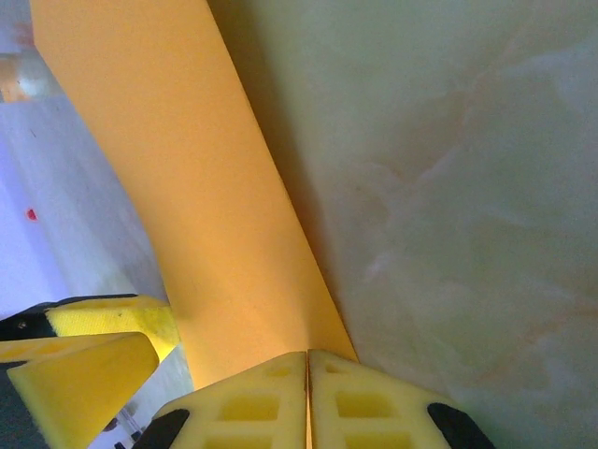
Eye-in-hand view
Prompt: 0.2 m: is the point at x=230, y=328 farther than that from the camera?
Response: no

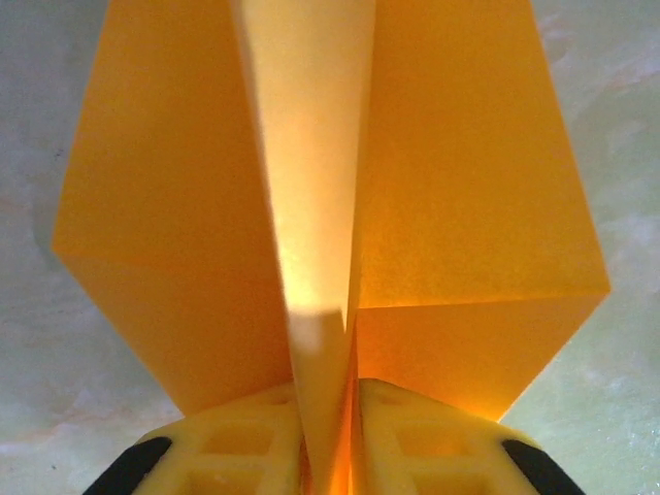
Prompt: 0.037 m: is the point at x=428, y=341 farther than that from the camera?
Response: yes

